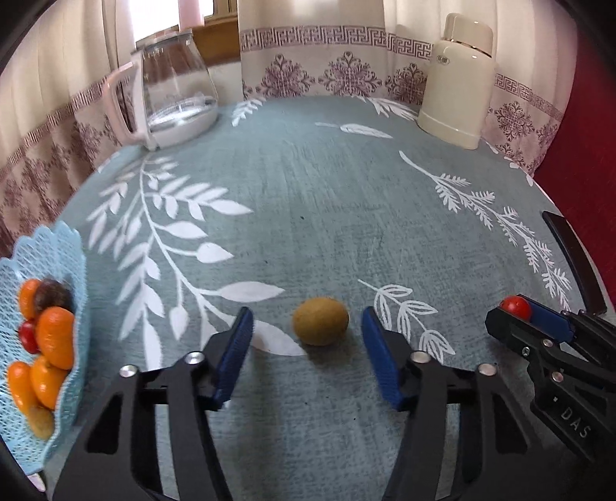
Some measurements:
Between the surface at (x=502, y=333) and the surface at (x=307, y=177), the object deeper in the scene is the surface at (x=307, y=177).
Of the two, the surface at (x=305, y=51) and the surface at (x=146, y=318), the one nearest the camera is the surface at (x=146, y=318).
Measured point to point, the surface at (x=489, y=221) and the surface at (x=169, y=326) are 28.8cm apart.
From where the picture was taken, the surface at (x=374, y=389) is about 10.6cm away.
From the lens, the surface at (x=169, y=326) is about 12.7cm away.
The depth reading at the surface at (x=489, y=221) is 18.6cm.
